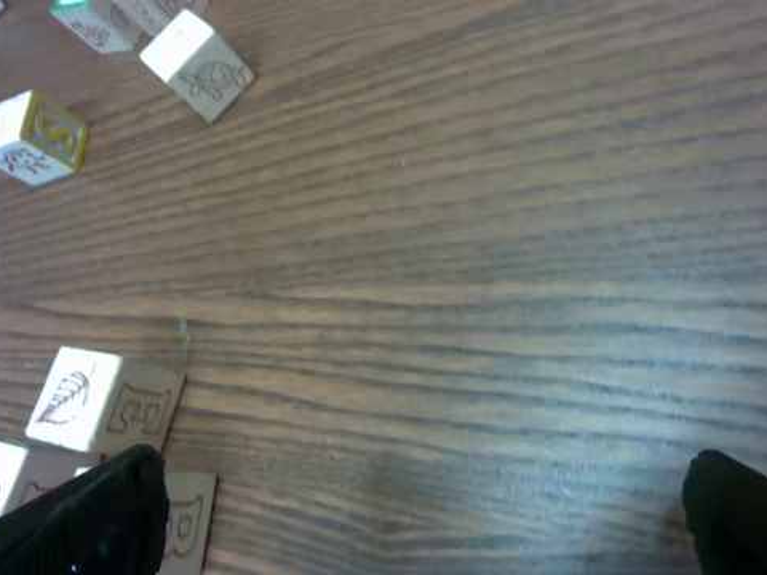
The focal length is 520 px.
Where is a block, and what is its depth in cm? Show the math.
Location: (32, 136)
Edges: (14, 176), (51, 102)
Span in the image = sqrt((51 - 14)**2 + (176 - 102)**2) = 83 px
Actual span ~ 4.3 cm
Depth = focal length * actual span / span in the image = 520 * 4.3 / 83 = 26.9 cm
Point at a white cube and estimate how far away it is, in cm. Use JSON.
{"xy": [7, 471], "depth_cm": 16.6}
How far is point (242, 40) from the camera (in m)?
0.26
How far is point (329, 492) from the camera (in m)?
0.16
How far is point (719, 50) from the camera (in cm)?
16.7
